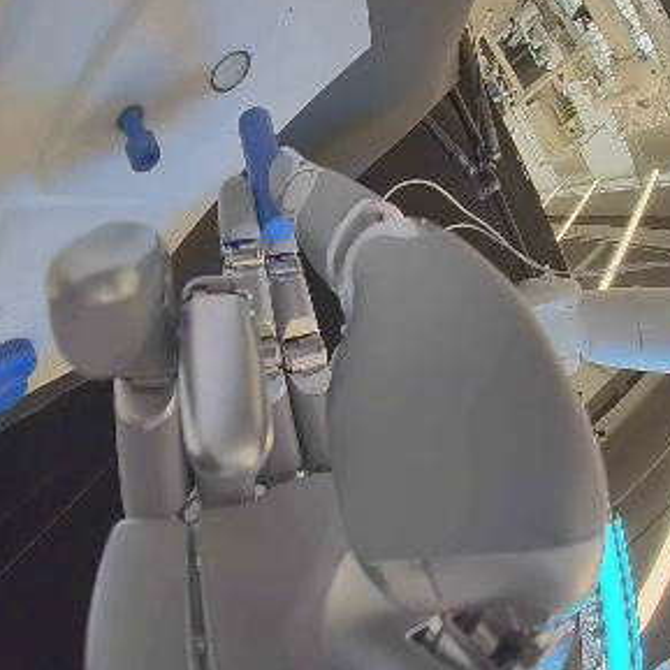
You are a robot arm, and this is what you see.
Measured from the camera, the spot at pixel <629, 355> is 30.1 cm away.
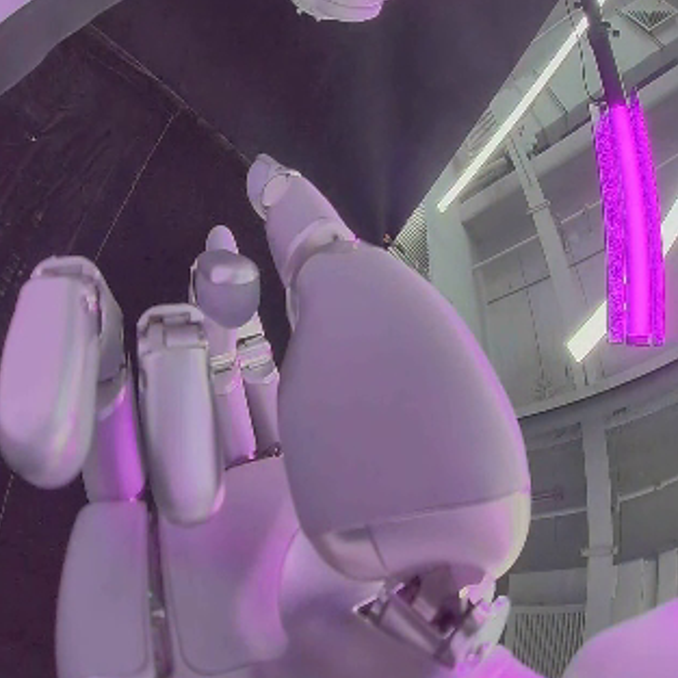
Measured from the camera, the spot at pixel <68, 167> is 45.1 cm away.
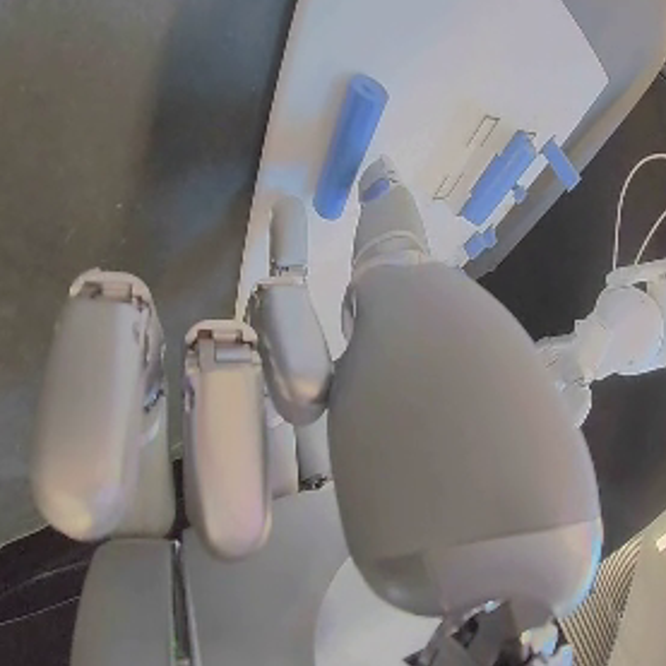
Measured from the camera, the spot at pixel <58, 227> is 7.9 cm away.
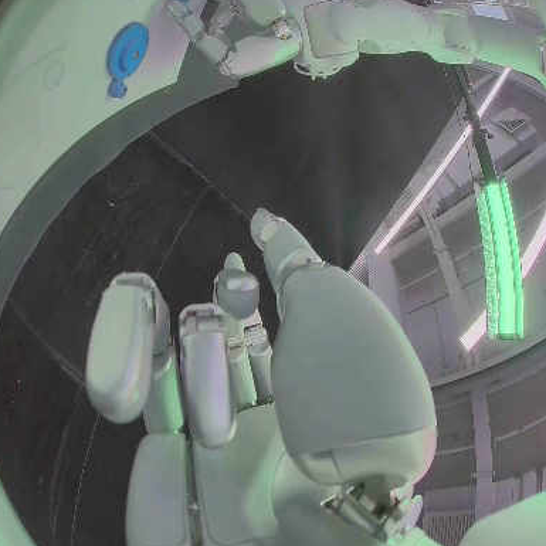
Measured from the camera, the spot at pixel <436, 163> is 234.3 cm away.
